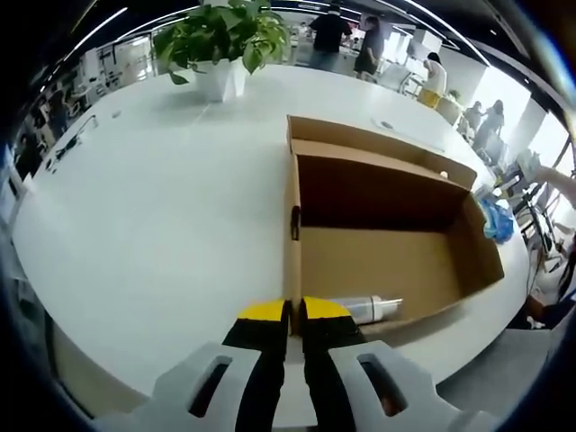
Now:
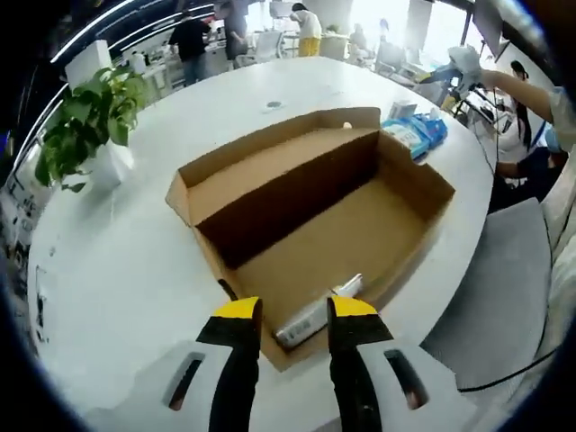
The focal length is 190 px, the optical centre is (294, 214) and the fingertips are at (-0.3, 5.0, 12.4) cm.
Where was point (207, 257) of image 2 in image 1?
[292, 186]
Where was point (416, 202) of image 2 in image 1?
[463, 273]
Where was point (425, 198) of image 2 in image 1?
[473, 272]
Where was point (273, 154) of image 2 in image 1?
[376, 157]
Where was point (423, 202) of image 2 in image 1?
[469, 276]
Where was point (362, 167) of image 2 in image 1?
[441, 214]
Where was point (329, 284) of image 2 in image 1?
[371, 291]
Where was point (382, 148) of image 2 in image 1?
[464, 208]
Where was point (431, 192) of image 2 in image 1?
[483, 268]
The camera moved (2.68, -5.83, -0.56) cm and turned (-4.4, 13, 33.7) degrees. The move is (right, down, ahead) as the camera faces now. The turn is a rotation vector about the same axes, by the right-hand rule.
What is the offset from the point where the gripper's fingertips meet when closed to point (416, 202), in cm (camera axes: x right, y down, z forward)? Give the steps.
In image 1: (463, 273)
Lens distortion: too large to triangulate
Estimated depth ≈ 26.5 cm
Right of the camera ≈ 19.8 cm
Down from the camera ≈ -2.0 cm
From the fingertips = (right, down, depth) - fingertips = (19.8, -2.0, 26.5) - (-0.3, 5.0, 12.4) = (20.1, -7.0, 14.1) cm
Would closing now pinch that exact spot? no
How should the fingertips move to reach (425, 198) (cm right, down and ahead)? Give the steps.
In image 1: (473, 272)
Lens distortion: too large to triangulate
Estimated depth ≈ 24.5 cm
Right of the camera ≈ 20.3 cm
Down from the camera ≈ -2.4 cm
From the fingertips = (right, down, depth) - fingertips = (20.3, -2.4, 24.5) - (-0.3, 5.0, 12.4) = (20.6, -7.4, 12.1) cm
Would closing now pinch that exact spot? no
